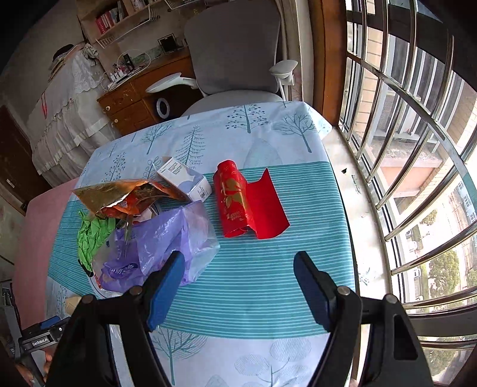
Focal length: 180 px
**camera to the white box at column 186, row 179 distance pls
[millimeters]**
The white box at column 186, row 179 sits about 238 millimeters away.

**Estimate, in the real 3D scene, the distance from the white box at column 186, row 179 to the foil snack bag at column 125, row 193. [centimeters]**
Roughly 9.0 centimeters in a straight line.

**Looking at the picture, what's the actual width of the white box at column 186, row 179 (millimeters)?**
My estimate is 35 millimeters.

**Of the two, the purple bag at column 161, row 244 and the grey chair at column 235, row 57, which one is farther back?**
The grey chair is more distant.

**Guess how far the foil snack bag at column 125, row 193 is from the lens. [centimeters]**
Approximately 16.7 centimeters.

